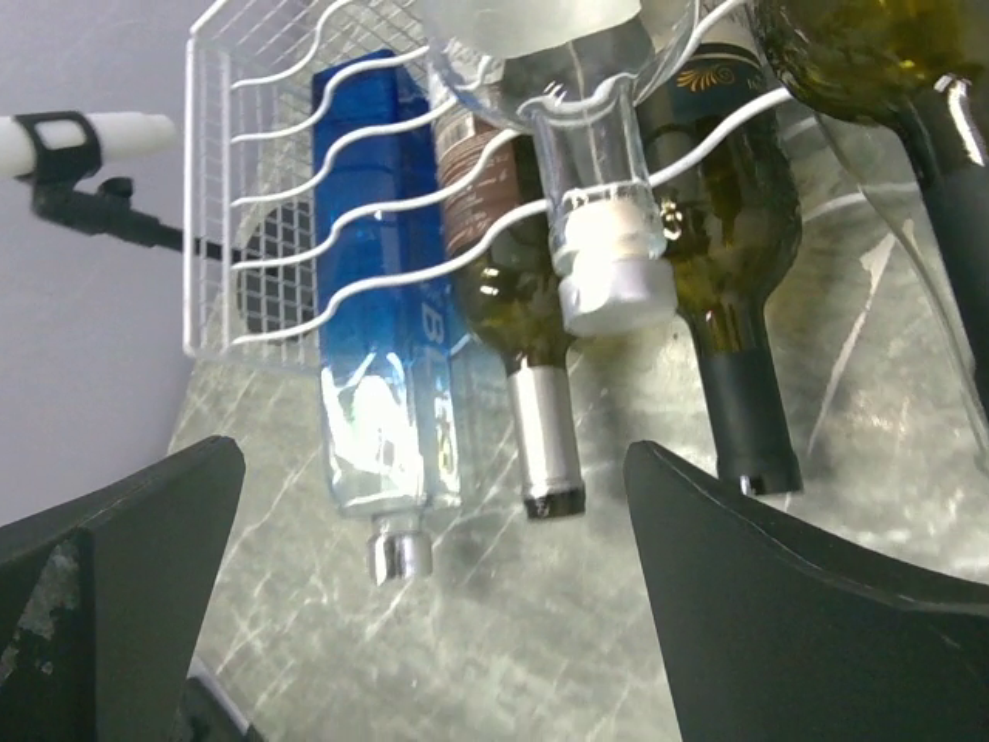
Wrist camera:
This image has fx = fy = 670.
Question: Moving a pointer leftward across the image, is the wine bottle at (935, 68) reached after the blue bottle at (385, 339)? Return JSON.
Answer: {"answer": "no"}

Question: From the camera's perspective, is 'to the right of the wine bottle at (935, 68)' a wrong description of where the blue bottle at (385, 339) is? Return JSON.
Answer: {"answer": "yes"}

